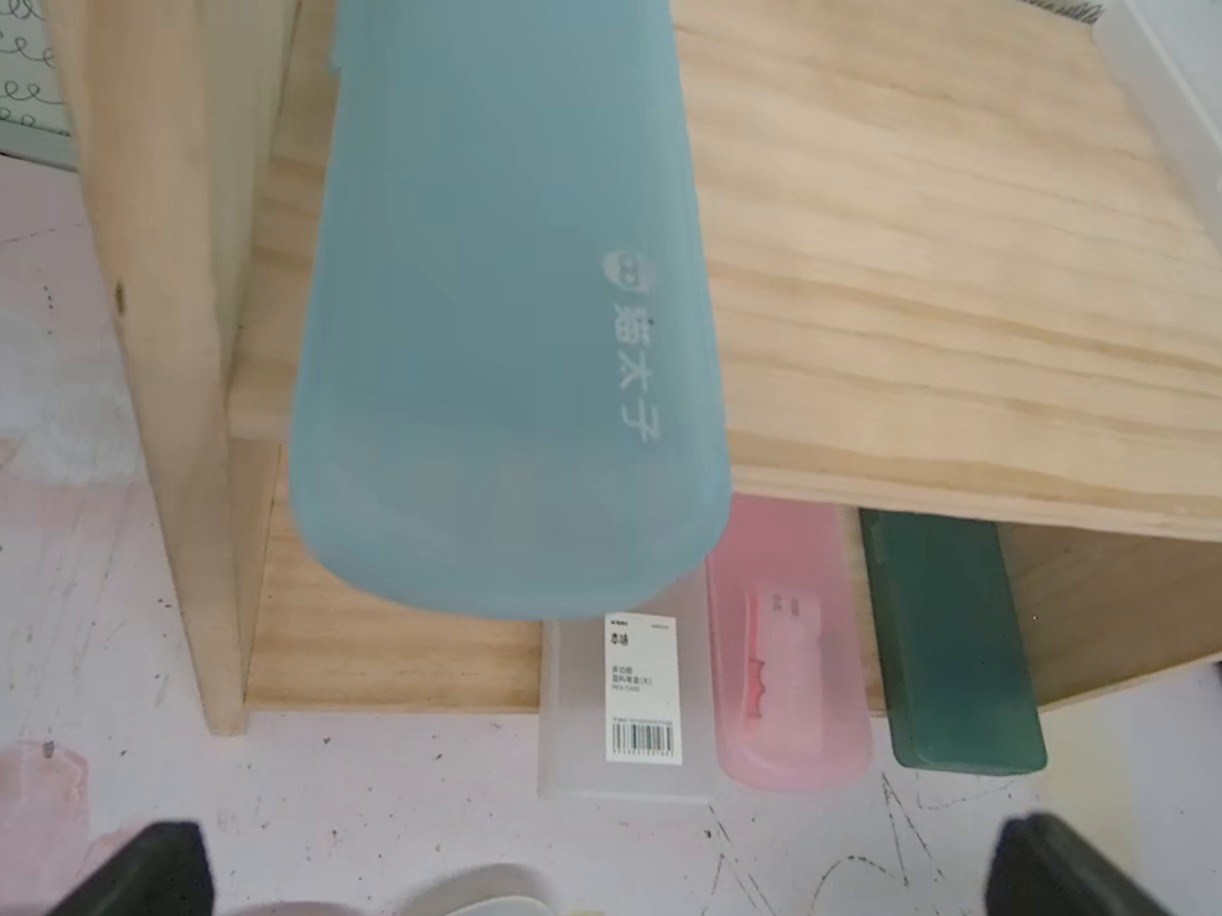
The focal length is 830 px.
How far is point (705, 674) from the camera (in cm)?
35.2
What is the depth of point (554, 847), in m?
0.39
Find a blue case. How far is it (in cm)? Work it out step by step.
Pixel: (506, 184)
Edge pixels: (327, 177), (696, 210)
Size in the image = √((696 - 327)² + (210 - 177)²) = 370 px
Physical size ≈ 7.2 cm
Distance = focal length · physical size / size in the image = 830 · 7.2 / 370 = 16.2 cm
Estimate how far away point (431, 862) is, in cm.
36.8
